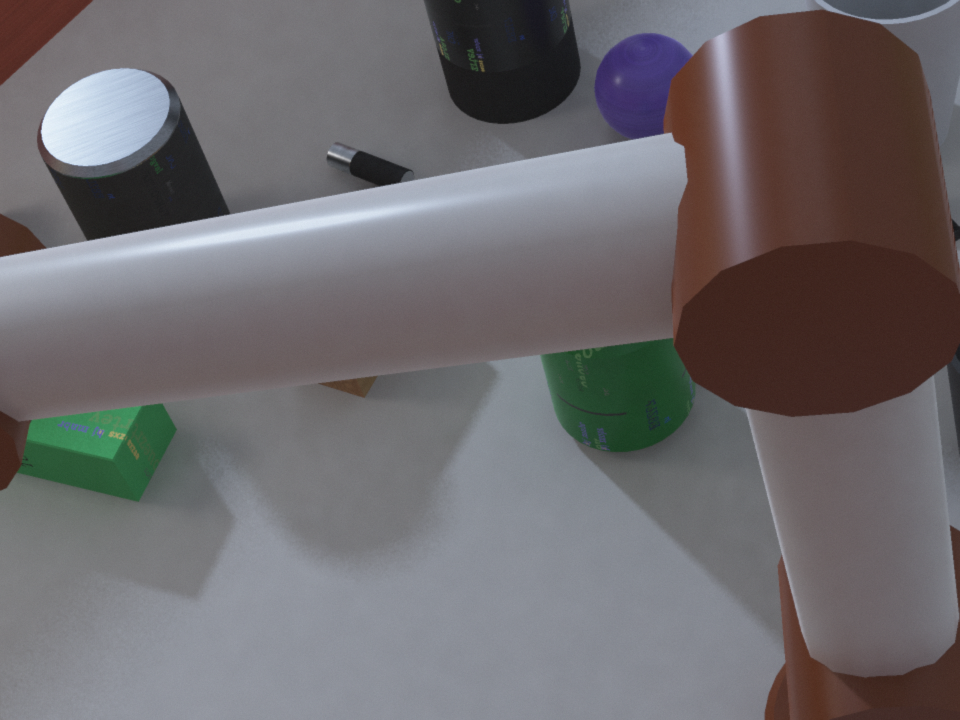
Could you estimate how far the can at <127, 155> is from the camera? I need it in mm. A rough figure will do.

The can at <127, 155> sits about 881 mm away.

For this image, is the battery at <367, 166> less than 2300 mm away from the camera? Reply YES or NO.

YES

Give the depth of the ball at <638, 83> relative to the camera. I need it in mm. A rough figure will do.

931 mm, roughly.

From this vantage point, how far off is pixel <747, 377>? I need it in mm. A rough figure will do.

Approximately 471 mm.

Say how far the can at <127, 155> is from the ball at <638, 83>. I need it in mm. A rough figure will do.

Approximately 261 mm.

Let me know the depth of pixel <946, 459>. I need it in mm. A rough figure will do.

I'd estimate 825 mm.

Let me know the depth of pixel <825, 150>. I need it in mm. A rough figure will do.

444 mm from the camera.

